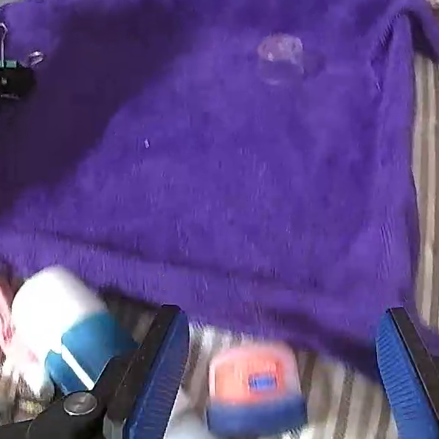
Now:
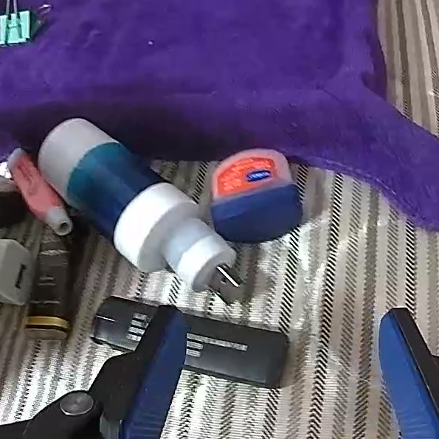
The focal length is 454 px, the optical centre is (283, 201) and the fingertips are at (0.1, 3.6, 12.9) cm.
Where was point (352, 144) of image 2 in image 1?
[367, 345]
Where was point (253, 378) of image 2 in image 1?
out of view
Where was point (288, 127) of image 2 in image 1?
[297, 314]
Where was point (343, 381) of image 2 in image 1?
out of view
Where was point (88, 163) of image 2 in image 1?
[72, 342]
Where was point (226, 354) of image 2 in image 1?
out of view
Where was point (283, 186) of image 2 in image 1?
[289, 398]
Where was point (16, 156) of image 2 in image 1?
out of view
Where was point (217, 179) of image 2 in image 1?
[214, 373]
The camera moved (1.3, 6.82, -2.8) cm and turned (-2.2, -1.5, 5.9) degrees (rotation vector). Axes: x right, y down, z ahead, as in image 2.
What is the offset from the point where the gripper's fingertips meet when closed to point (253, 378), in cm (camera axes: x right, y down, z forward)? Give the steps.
Match in image 1: out of view, so can't triangulate
Depth ≈ 14.9 cm
Right of the camera ≈ -1.1 cm
Down from the camera ≈ 6.2 cm
Offset = (right, down, depth) - fingertips = (-1.1, 6.2, 14.9) - (0.1, 3.6, 12.9) = (-1.2, 2.6, 2.0) cm
Between the fingers? no
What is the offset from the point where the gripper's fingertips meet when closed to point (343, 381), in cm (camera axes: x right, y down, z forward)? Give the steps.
Match in image 1: out of view, so can't triangulate
Depth ≈ 15.3 cm
Right of the camera ≈ 2.1 cm
Down from the camera ≈ 6.4 cm
Offset = (right, down, depth) - fingertips = (2.1, 6.4, 15.3) - (0.1, 3.6, 12.9) = (2.0, 2.8, 2.4) cm
Between the fingers? no
